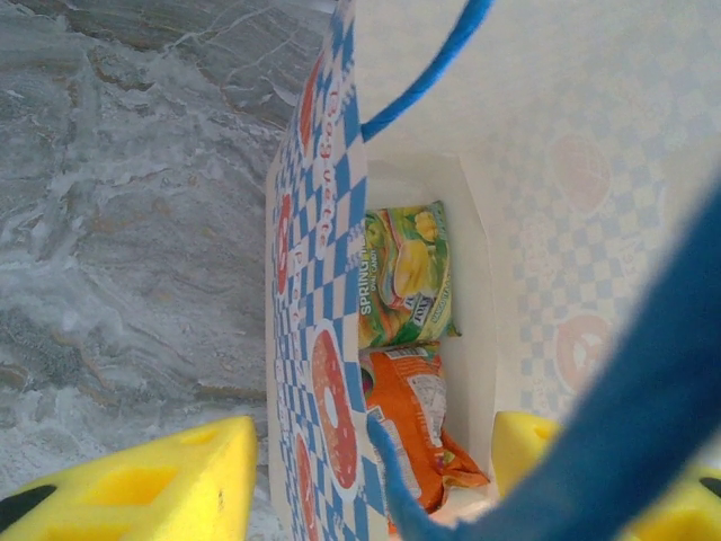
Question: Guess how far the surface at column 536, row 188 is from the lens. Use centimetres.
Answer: 32.1cm

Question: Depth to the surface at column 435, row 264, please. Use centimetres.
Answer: 38.9cm

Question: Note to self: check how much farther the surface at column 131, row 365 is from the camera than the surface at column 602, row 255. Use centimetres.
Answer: 4.5cm

